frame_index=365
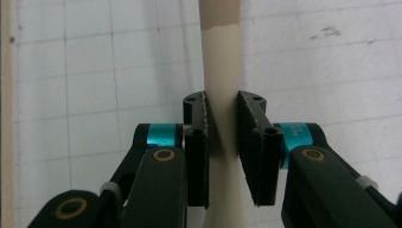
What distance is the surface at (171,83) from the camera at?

Roughly 5 inches.

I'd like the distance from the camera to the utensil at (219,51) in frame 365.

It's 4 inches away.

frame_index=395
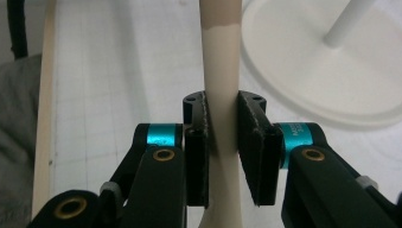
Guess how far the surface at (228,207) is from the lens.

4 inches from the camera.

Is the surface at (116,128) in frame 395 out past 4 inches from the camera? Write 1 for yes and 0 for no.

1

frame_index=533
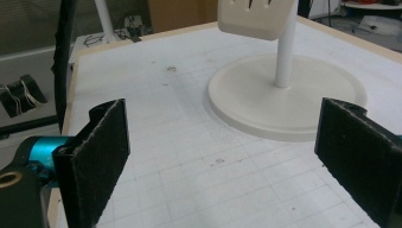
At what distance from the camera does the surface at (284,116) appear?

Roughly 12 inches.

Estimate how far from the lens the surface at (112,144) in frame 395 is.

Depth: 8 inches.

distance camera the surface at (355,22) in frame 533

About 102 inches.

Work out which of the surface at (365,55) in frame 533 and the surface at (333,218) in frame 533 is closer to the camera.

The surface at (333,218) in frame 533.

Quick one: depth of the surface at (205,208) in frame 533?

The camera is 9 inches from the surface at (205,208) in frame 533.

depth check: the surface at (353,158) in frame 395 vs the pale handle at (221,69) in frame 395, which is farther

The more distant is the surface at (353,158) in frame 395.

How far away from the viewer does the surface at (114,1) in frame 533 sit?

Its depth is about 91 inches.

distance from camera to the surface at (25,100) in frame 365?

Approximately 5 inches.

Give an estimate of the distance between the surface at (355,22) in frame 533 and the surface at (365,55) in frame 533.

Straight line: 104 inches.

